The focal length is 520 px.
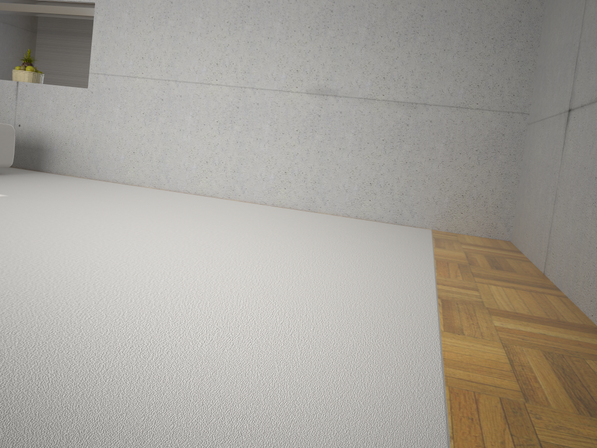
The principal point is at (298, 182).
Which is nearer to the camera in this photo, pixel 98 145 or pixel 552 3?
pixel 552 3

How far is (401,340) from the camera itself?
189cm

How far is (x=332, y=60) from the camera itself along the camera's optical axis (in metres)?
5.13

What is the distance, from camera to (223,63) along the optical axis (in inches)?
213

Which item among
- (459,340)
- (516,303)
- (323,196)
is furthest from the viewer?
(323,196)

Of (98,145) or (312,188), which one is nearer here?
(312,188)

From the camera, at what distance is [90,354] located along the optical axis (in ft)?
4.85

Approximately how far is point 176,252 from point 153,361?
1.38m

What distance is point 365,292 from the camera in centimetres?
248

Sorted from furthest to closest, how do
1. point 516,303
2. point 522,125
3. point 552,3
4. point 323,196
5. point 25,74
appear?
point 25,74 → point 323,196 → point 522,125 → point 552,3 → point 516,303

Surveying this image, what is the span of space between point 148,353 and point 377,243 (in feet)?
8.35

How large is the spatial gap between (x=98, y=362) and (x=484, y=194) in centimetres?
412

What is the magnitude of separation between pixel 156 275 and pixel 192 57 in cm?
363

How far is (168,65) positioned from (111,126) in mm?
955

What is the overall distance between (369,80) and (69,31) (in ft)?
26.0

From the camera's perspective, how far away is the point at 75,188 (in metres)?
4.91

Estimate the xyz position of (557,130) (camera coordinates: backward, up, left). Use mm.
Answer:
(-3597, 365, -1809)

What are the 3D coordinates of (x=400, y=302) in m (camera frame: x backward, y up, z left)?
(-2.38, -0.55, -0.47)

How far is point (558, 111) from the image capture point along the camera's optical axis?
3.64 metres

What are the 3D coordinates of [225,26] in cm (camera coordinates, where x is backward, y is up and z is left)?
(-538, 163, 76)

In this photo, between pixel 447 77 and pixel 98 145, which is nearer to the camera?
pixel 447 77

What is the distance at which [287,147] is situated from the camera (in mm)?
5276

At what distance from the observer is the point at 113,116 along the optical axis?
18.8ft
